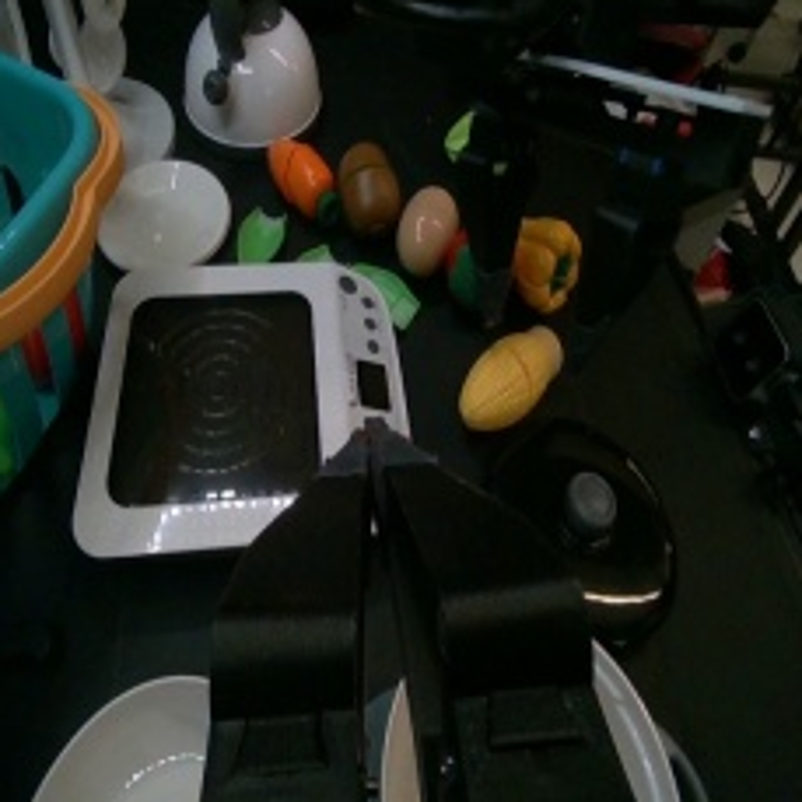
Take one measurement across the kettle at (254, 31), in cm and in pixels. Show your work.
Real size ~ 9.4 cm
Edges: (186, 55), (295, 18)
Size in pixels = sqrt((295 - 186)**2 + (55 - 18)**2) = 115 px
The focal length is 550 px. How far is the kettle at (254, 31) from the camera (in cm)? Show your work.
Depth = focal length * real size / size in pixels = 550 * 9.4 / 115 = 45.0 cm
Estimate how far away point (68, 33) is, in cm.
35.8
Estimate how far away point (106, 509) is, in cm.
27.5
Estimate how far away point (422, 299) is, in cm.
39.9
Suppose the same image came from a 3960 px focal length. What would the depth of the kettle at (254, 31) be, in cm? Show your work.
Depth = focal length * real size / size in pixels = 3960 * 9.4 / 115 = 323.7 cm
